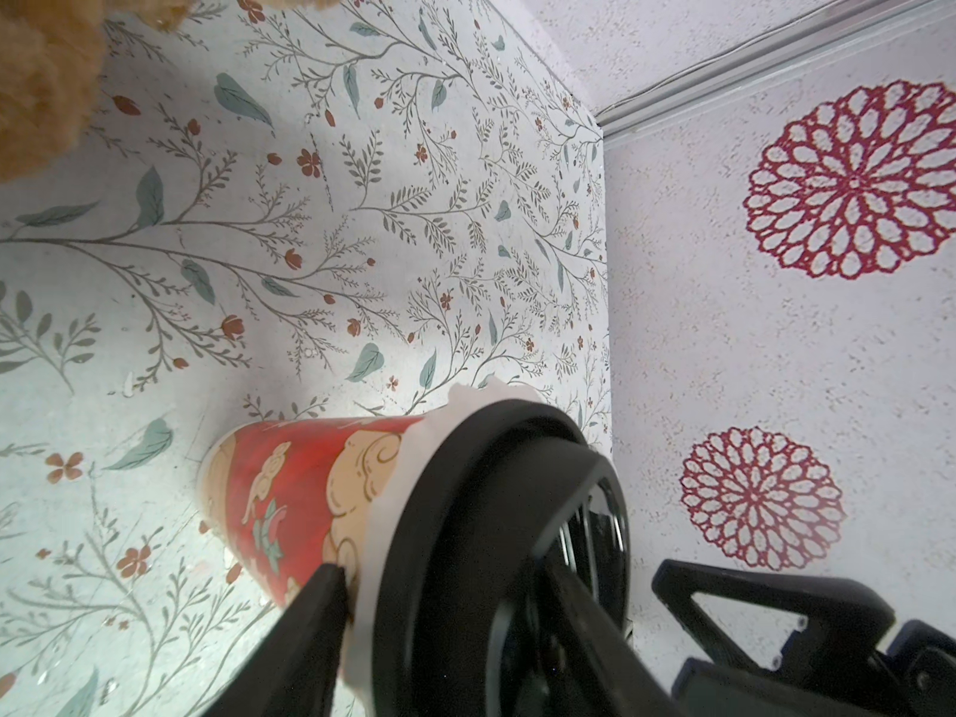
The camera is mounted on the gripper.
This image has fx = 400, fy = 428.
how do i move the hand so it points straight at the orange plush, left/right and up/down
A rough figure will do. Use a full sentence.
Lining the jaws up with the orange plush requires a translation of 122 millimeters to the left and 106 millimeters up.
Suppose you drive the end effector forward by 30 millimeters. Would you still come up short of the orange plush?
Yep.
